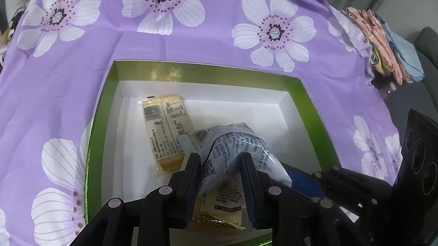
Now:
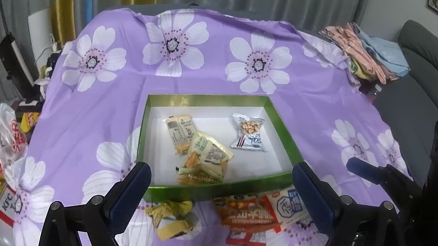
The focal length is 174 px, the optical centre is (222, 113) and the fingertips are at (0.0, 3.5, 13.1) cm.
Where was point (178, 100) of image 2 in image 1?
[164, 71]
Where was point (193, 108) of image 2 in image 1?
[186, 85]
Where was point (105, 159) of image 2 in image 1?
[52, 169]
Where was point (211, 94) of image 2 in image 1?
[213, 65]
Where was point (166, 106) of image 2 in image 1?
[144, 81]
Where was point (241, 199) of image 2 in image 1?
out of view
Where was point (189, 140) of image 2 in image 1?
[180, 148]
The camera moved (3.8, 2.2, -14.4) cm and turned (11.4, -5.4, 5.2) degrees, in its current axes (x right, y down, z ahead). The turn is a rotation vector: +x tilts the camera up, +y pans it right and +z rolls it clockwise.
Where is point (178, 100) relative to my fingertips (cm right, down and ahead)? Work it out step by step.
Match in image 1: (164, 71)
Lens distortion: too large to triangulate
Depth by eye ≈ 35.6 cm
Right of the camera ≈ -9.2 cm
Down from the camera ≈ -2.6 cm
Offset = (right, down, depth) − fingertips = (-9.2, -2.6, 35.6) − (0.0, 3.5, 13.1) = (-9.2, -6.1, 22.5) cm
If I closed now, would that point be between the fingertips? no
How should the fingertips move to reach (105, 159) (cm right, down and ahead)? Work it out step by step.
Match in image 1: (52, 169)
Lens distortion: too large to triangulate
Depth by eye ≈ 26.9 cm
Right of the camera ≈ -22.4 cm
Down from the camera ≈ 8.9 cm
Offset = (right, down, depth) − fingertips = (-22.4, 8.9, 26.9) − (0.0, 3.5, 13.1) = (-22.4, 5.4, 13.8) cm
If I closed now, would that point be between the fingertips? no
